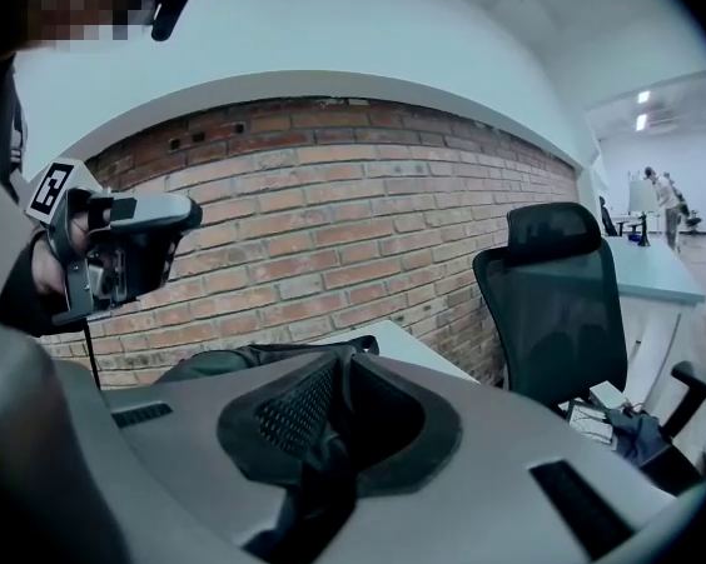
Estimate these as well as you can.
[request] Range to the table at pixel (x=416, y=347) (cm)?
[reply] It's roughly 43.6cm from the lens.
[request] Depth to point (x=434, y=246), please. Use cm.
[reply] Depth: 60.1cm.
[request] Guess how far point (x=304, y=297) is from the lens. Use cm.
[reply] It's 49.7cm away.
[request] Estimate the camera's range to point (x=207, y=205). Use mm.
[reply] Somewhere near 382mm.
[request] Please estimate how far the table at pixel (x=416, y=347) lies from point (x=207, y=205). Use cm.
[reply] My estimate is 62.7cm.
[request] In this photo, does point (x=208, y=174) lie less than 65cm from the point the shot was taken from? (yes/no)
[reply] yes
